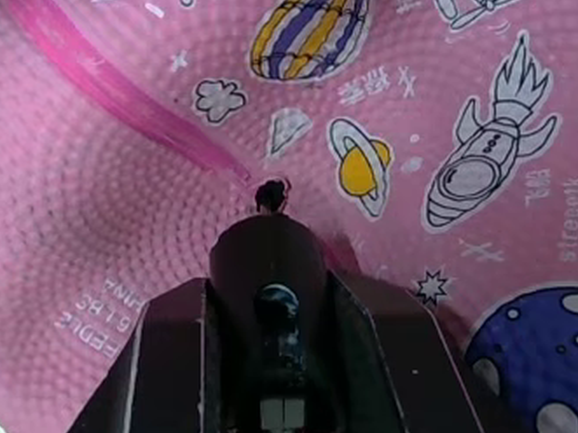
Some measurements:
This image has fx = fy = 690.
dist the surface at column 416, row 2 to the surface at column 60, row 393 (m):
0.078
3D distance between the surface at column 372, row 32 and the surface at column 196, row 329 (m):
0.056
the surface at column 196, row 329 depth value (m):
0.078
measured depth of the surface at column 158, row 54 (m):
0.097
sensor-to-surface at column 205, row 191 distance (m):
0.108
depth of the surface at column 158, row 290 (m):
0.107
the surface at column 372, row 32 depth (m):
0.108
sensor-to-surface at column 416, row 2 distance (m):
0.106
